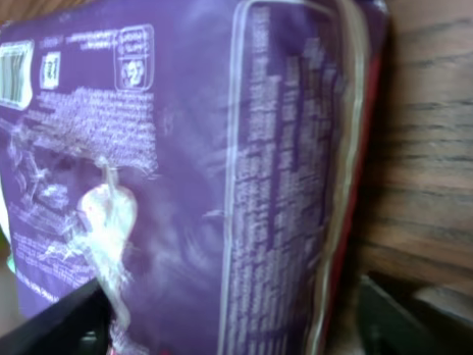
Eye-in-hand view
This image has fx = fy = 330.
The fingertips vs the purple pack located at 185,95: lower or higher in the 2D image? Lower
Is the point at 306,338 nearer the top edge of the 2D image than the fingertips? No
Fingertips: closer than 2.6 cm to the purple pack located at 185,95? No
